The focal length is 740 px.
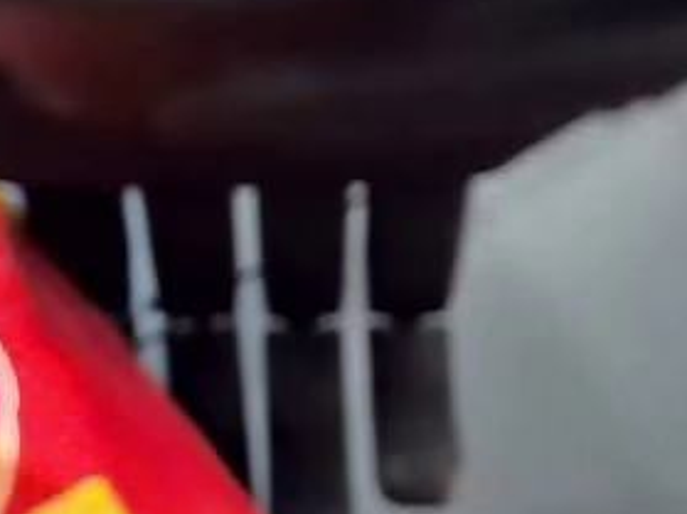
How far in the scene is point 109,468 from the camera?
83mm

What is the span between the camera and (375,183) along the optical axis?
83 millimetres

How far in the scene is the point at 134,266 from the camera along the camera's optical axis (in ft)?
0.35

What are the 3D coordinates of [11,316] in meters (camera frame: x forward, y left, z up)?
(0.087, 0.041, -0.007)

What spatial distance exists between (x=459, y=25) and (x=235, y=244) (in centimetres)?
5.5

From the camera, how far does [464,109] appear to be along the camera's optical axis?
69 mm

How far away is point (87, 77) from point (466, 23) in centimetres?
3.0

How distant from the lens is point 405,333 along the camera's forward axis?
0.12 m

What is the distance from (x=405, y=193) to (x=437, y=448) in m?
0.04

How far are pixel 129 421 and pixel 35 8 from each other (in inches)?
2.00

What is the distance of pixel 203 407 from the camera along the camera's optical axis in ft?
0.35

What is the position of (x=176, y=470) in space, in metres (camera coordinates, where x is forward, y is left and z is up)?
(0.086, 0.020, -0.026)

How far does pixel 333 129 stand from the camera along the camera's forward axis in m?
0.07

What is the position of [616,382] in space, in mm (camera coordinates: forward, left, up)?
(272, -98, -46)

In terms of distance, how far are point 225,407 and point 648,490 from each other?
205 millimetres

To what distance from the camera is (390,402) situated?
0.12 metres

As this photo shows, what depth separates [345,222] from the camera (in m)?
0.10

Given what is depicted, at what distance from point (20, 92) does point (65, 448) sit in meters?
0.04
